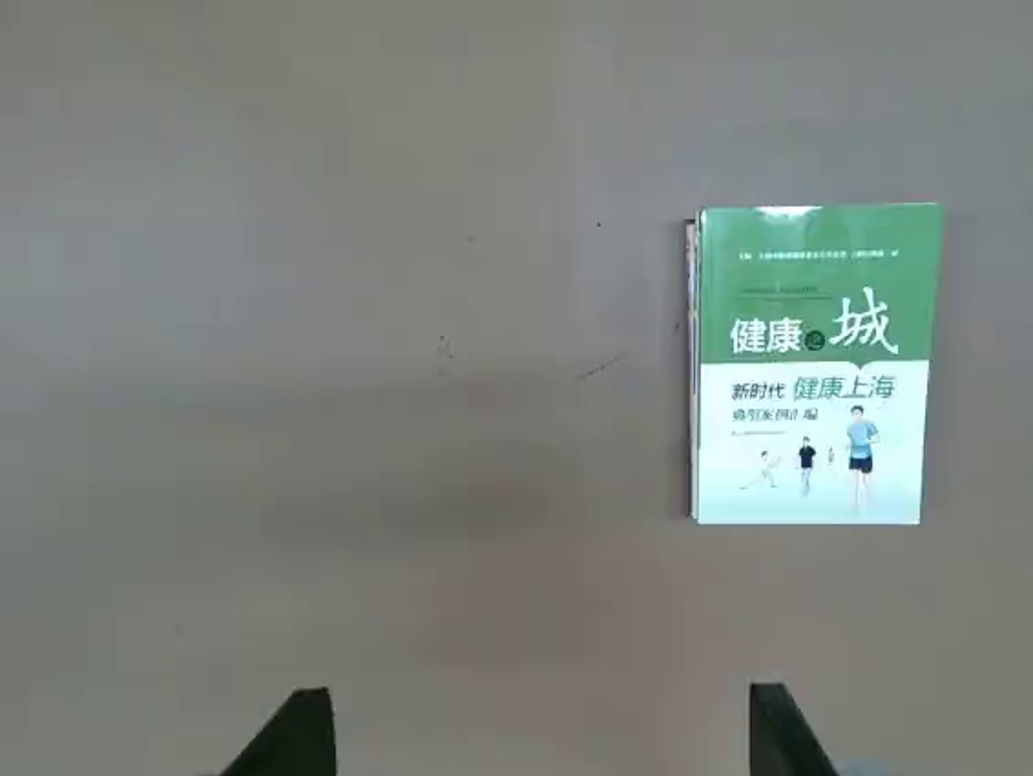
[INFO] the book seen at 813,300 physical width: 176 millimetres
